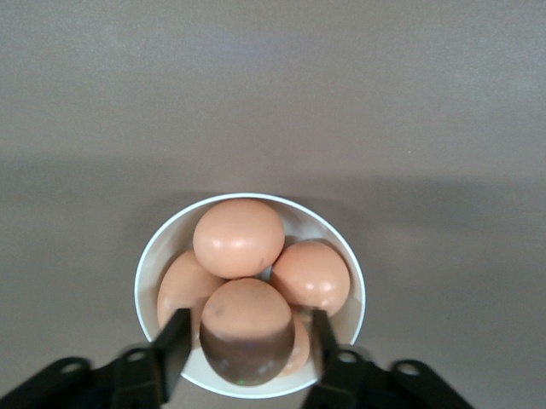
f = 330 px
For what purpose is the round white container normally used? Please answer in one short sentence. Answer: It is a bowl, which is normally used for holding or serving food.
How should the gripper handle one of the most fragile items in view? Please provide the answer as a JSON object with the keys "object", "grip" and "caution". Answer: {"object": "egg", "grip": "gentle, with even pressure on both sides", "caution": "avoid squeezing, dropping or knocking it, as the shell may crack"}
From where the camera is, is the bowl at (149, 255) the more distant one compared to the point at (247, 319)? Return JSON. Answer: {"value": true}
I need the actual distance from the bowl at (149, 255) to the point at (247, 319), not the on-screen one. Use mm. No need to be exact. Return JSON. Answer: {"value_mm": 66}
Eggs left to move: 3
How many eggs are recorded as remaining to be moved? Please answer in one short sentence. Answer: There are 3 eggs left to move.
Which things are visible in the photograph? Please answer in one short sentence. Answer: The photograph shows brown eggs in a white bowl on a plain greyish surface, with two black gripper fingers at the lower edge.
